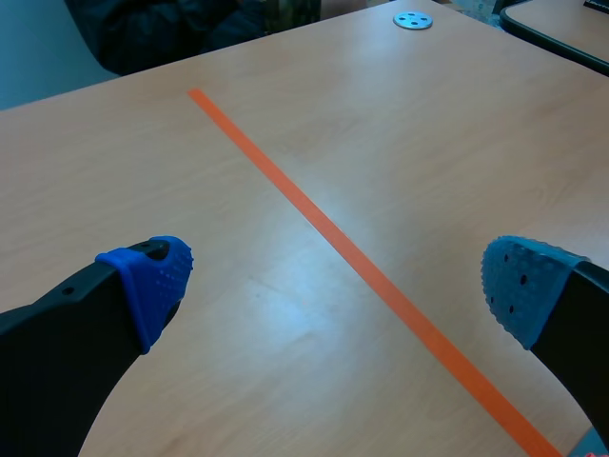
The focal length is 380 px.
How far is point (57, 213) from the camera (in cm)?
39.2
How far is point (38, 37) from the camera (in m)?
0.903
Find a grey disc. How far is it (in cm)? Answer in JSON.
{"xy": [409, 19], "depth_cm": 73.5}
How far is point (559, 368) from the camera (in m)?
0.088
